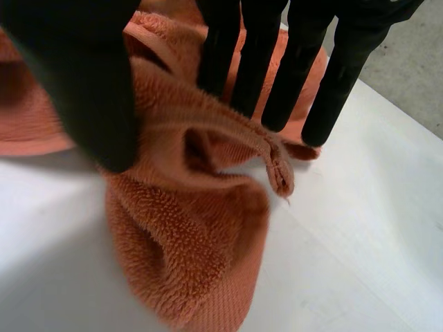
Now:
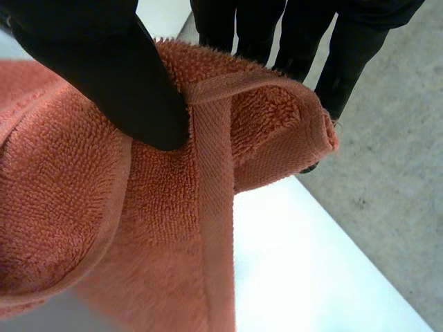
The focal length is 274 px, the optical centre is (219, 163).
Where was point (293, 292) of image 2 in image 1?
[337, 123]
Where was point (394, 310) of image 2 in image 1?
[425, 139]
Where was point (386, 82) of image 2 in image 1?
out of view
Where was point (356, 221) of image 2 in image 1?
[379, 70]
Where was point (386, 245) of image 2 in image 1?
[412, 85]
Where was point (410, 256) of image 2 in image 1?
[437, 89]
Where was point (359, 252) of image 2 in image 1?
[385, 100]
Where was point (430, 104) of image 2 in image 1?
out of view
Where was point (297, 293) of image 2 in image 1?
[341, 124]
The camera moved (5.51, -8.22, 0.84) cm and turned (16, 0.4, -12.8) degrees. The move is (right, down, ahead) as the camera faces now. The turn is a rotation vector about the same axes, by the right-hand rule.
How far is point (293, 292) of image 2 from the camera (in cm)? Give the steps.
Match in image 1: (337, 123)
Lens distortion: small
Without the rotation = (337, 123) rotated by (-16, -0.4, 12.8) degrees = (333, 227)
Parallax in y = 227 − 292 = -65 px
Pixels from centre = 227 − 163 = 64 px
Depth = (focal length × move down − pixels from centre × move ahead) ÷ parallax = (274 × (-8.22) − 64 × 0.84) ÷ (-65) = (-2252.28 − 53.76) ÷ (-65) = -2306.04 ÷ (-65) = 35.5 cm
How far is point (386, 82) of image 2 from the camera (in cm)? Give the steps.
Match in image 1: out of view, so can't triangulate
Depth ≈ 56.8 cm
